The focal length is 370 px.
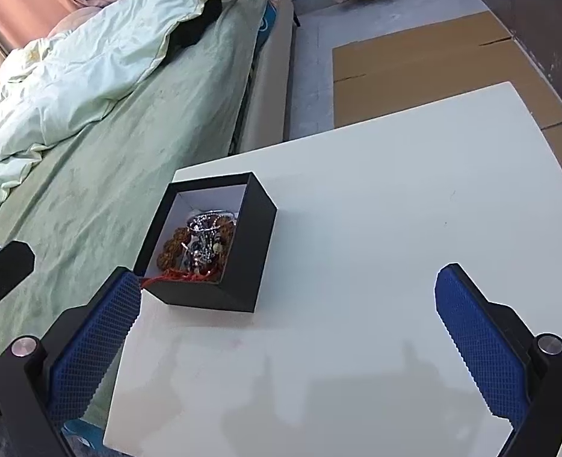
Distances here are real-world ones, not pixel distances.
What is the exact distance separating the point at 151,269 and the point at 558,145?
92.6 centimetres

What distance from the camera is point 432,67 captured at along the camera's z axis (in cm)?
106.3

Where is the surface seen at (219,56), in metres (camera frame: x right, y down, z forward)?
(-0.135, -0.370, 0.734)

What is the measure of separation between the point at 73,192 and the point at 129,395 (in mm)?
432

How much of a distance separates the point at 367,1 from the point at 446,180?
159.2cm

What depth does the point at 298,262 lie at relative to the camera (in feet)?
1.116

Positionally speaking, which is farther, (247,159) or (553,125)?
(553,125)

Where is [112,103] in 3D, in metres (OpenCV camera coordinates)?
(-0.395, -0.277, 0.761)

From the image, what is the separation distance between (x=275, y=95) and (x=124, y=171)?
583mm

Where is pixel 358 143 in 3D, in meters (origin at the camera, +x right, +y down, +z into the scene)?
(0.085, -0.092, 0.390)

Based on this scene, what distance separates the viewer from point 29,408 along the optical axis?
0.052 meters

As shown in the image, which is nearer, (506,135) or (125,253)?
(506,135)

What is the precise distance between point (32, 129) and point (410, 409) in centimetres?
98.3

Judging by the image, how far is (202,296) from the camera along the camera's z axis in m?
0.321

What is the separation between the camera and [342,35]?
139.7 cm

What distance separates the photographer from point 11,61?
4.131 feet

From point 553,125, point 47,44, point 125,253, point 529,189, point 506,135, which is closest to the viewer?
point 529,189

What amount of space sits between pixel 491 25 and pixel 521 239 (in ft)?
4.040

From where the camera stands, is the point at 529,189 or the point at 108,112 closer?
the point at 529,189

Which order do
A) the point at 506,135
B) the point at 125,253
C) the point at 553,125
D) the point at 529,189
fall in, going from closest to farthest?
the point at 529,189 → the point at 506,135 → the point at 125,253 → the point at 553,125

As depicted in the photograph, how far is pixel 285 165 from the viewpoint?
420 mm

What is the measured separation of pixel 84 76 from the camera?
74.8 centimetres

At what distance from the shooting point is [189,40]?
795 mm
